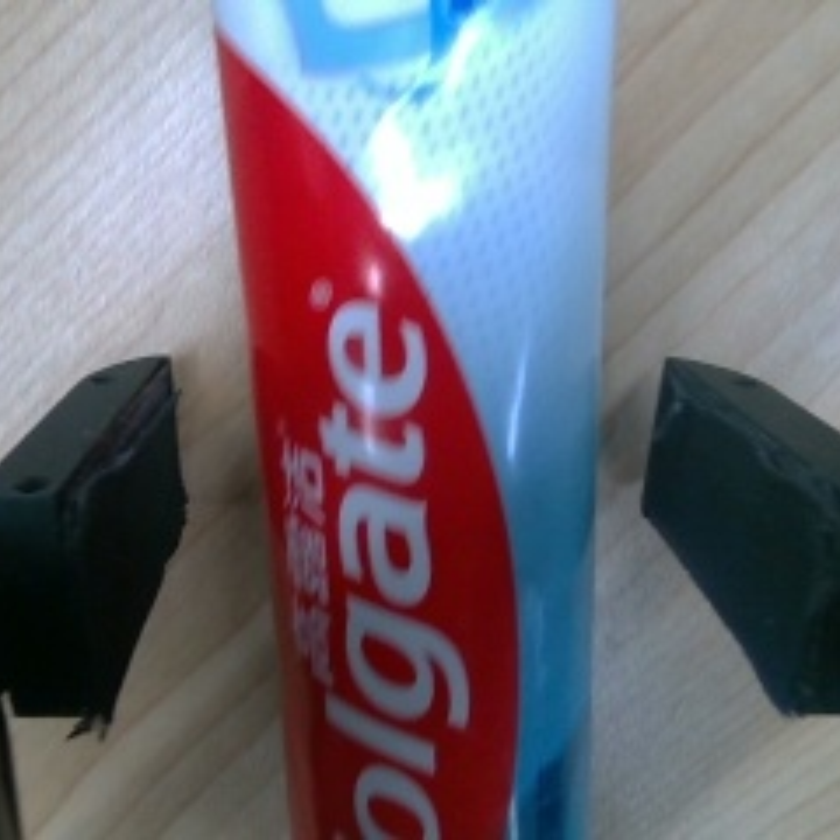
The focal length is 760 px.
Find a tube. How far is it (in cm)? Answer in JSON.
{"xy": [414, 421], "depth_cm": 6.7}
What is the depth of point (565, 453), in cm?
7.2
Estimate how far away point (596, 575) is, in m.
0.114
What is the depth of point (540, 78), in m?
0.065
